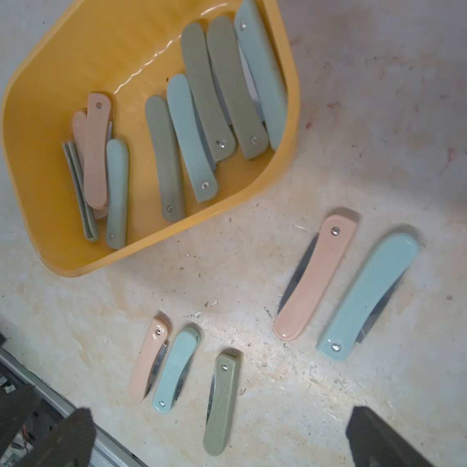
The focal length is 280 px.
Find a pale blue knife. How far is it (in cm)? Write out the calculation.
Location: (364, 301)
Edges: (329, 357), (406, 233)
Size in pixels = √((406 − 329)² + (357 − 233)²) = 146 px
True size ≈ 9.6 cm
Depth = focal length × true size / size in pixels = 280 × 9.6 / 146 = 18.4 cm
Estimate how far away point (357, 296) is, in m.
0.19
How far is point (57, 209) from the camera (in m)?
0.25
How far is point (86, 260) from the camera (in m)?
0.24
